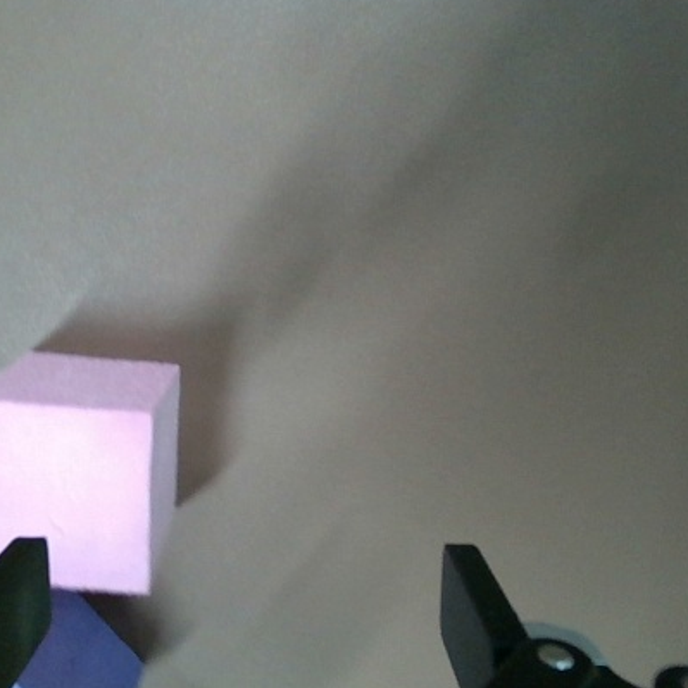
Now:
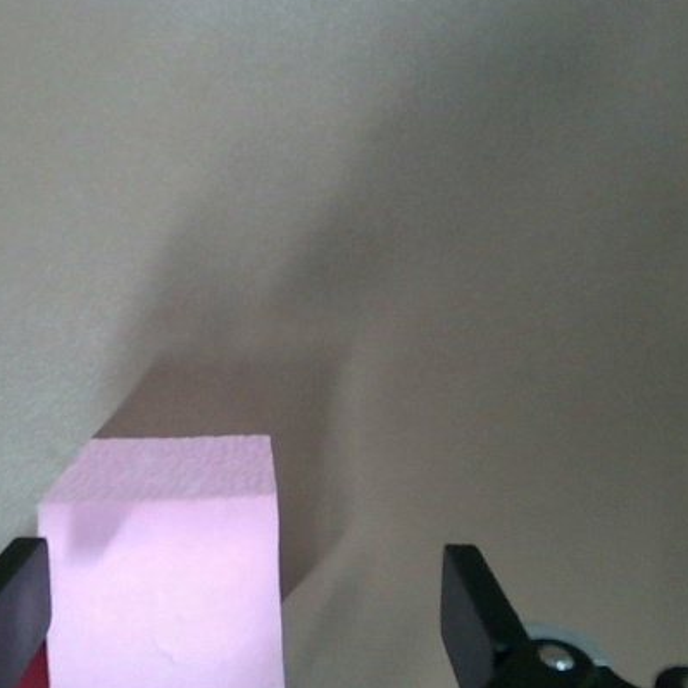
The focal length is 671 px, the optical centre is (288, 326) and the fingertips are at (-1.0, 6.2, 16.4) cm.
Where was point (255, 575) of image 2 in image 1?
[131, 474]
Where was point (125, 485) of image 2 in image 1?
[38, 390]
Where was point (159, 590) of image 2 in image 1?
[54, 475]
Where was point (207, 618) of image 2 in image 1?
[91, 502]
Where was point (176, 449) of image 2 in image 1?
[96, 367]
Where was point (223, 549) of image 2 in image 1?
[107, 451]
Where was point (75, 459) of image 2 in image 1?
[10, 365]
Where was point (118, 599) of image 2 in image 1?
[21, 477]
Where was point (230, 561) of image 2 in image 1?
[111, 461]
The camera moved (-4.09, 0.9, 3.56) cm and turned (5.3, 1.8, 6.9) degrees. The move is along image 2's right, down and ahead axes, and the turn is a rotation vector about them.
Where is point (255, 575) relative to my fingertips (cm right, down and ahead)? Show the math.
Same point in image 1: (131, 474)
Lens distortion: small
With the camera's turn undone = (131, 474) rotated by (-5.3, -1.8, -6.9) degrees = (128, 562)
Shift in x = 128 - 255 = -127 px
Pixels from centre = 128 - 288 = -160 px
Depth = (focal length · move right - pixels from centre · move ahead) / shift = (671 · (-4.09) - (-160) · 3.56) / (-127) = (-2744.39 - (-569.6)) / (-127) = -2174.79 / (-127) = 17.1 cm
Right of the camera = (x - centre x) · depth / focal length = (255 - 288) · 17.1 / 671 = -0.8 cm
Down from the camera = (y - centre y) · depth / focal length = (575 - 326) · 17.1 / 671 = 6.3 cm
Offset = (right, down, depth) - fingertips = (-0.8, 6.3, 17.1) - (-1.0, 6.2, 16.4) = (0.2, 0.1, 0.7) cm
Between the fingers? maybe
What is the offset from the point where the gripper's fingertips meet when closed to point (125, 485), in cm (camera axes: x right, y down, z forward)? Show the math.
Same point in image 1: (38, 390)
Lens distortion: small
With the camera's turn undone = (38, 390) rotated by (-5.3, -1.8, -6.9) degrees = (23, 486)
Shift in x = 23 - 125 = -102 px
Pixels from centre = 23 - 288 = -265 px
Depth = (focal length · move right - pixels from centre · move ahead) / shift = (671 · (-4.09) - (-265) · 3.56) / (-102) = (-2744.39 - (-943.4)) / (-102) = -1800.99 / (-102) = 17.7 cm
Right of the camera = (x - centre x) · depth / focal length = (125 - 288) · 17.7 / 671 = -4.3 cm
Down from the camera = (y - centre y) · depth / focal length = (485 - 326) · 17.7 / 671 = 4.2 cm
Offset = (right, down, depth) - fingertips = (-4.3, 4.2, 17.7) - (-1.0, 6.2, 16.4) = (-3.3, -2.0, 1.3) cm
Between the fingers? no
